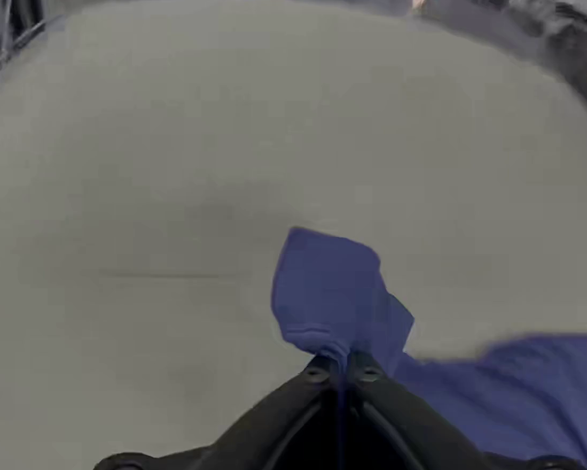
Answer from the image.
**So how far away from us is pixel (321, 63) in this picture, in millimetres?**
Approx. 531 millimetres.

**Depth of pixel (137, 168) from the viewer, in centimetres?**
Approx. 35.8 centimetres.

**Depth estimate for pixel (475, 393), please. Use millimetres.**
Approx. 168 millimetres.

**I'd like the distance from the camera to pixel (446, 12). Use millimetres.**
Approx. 2810 millimetres.

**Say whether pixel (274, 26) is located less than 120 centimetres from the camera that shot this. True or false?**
True.

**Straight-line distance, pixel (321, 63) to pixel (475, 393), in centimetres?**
Approx. 58.0 centimetres.

